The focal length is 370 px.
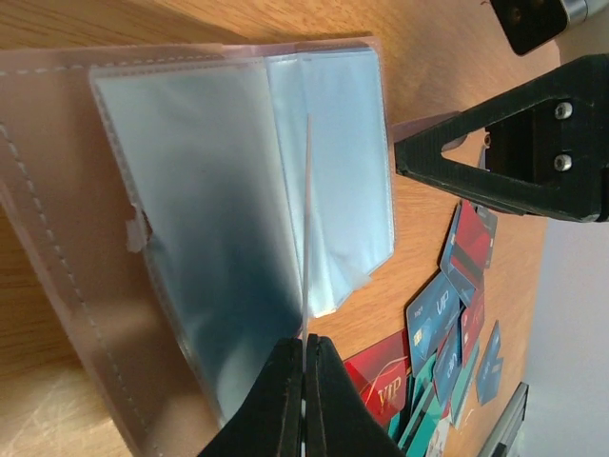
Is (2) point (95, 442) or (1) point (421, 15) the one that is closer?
(2) point (95, 442)

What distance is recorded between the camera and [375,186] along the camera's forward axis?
16.4 cm

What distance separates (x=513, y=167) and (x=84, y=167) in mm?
192

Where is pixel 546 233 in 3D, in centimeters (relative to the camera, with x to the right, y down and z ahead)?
(44.7, 1.5, 67.3)

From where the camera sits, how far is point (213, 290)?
9.4 cm

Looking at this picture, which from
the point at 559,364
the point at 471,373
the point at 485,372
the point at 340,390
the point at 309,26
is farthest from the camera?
the point at 559,364

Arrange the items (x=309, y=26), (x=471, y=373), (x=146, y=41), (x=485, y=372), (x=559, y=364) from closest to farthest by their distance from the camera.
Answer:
(x=146, y=41)
(x=309, y=26)
(x=471, y=373)
(x=485, y=372)
(x=559, y=364)

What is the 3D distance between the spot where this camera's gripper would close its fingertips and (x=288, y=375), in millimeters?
23

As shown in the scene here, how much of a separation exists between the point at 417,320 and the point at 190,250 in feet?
0.631

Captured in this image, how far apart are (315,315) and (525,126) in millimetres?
143

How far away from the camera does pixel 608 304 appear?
2.067ft

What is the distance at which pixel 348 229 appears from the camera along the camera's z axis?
152mm

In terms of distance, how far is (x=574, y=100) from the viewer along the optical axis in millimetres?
149

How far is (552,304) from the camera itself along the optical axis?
2.232ft

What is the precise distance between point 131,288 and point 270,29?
9.3 centimetres

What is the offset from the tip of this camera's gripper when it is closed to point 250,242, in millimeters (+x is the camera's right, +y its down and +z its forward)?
(-15, -29, 8)

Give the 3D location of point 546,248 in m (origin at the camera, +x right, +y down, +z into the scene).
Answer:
(0.450, 0.041, 0.677)

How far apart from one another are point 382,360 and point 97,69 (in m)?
0.198

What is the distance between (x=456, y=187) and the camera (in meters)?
0.167

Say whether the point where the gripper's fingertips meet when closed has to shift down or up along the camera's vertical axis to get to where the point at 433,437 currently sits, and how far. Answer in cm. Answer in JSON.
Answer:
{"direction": "down", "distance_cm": 13.6}

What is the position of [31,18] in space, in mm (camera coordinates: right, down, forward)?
(-55, -42, 75)

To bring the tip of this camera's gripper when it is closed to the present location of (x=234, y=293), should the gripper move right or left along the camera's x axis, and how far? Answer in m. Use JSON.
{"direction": "left", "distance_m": 0.019}

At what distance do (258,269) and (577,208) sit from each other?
136 millimetres

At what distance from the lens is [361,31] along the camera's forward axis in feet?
0.529

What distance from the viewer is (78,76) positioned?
0.073 m

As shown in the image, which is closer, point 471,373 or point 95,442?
point 95,442

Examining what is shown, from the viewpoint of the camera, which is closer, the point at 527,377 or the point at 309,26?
the point at 309,26
